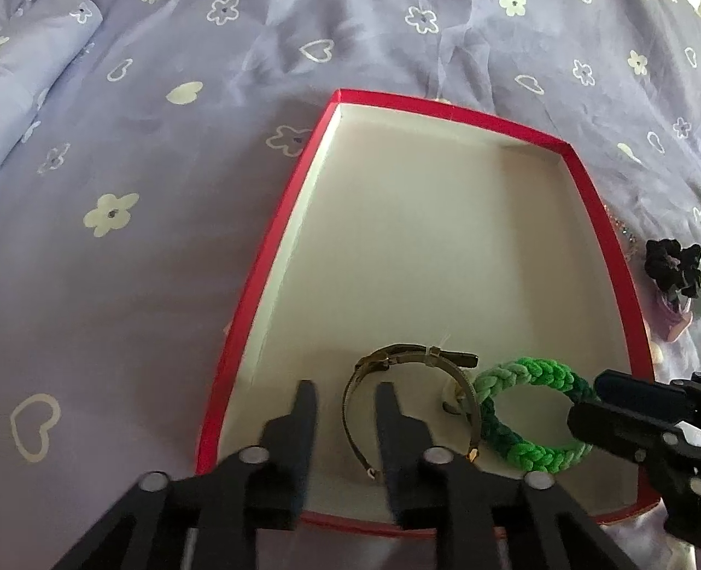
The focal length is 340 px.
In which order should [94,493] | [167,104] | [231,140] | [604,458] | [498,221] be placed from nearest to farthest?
[94,493] < [604,458] < [498,221] < [231,140] < [167,104]

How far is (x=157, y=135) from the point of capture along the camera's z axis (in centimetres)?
22.9

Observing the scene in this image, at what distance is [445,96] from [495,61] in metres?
0.115

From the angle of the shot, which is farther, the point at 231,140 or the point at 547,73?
the point at 547,73

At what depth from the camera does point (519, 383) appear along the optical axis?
13.4 centimetres

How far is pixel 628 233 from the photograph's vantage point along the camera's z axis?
0.711ft

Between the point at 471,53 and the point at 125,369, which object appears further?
the point at 471,53

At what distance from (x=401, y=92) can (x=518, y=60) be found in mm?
191

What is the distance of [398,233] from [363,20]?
0.285 meters

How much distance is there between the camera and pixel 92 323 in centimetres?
14.5

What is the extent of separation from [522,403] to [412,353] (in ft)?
0.202

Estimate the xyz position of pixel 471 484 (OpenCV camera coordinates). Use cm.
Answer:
(2.8, 4.5, 6.3)

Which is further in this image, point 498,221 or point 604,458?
point 498,221

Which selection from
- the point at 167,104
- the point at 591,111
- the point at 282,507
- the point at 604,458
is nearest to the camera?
the point at 282,507

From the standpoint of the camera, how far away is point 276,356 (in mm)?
150

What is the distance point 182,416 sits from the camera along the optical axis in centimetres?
12.8

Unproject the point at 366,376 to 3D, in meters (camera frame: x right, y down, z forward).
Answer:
(0.007, 0.040, 0.145)

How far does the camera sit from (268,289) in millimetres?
158

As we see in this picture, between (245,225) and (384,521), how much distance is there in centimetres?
16.9

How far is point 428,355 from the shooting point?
0.139m

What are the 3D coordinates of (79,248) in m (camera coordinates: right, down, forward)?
(-0.179, -0.028, 0.169)

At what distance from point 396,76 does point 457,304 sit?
0.834 feet

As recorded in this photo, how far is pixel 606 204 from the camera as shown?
0.770 feet
